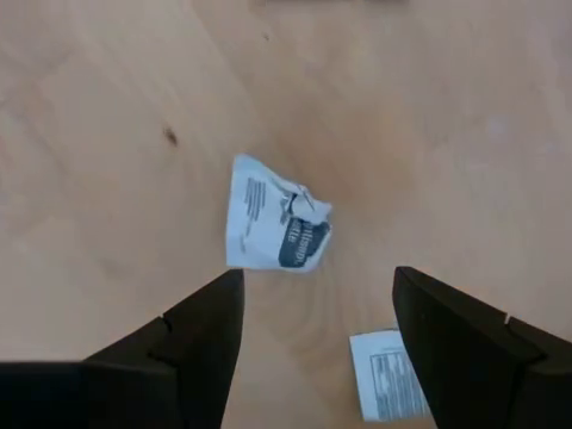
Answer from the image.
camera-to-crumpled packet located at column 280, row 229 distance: 156 millimeters.
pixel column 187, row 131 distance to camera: 148 millimeters.
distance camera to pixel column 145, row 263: 164 millimeters.
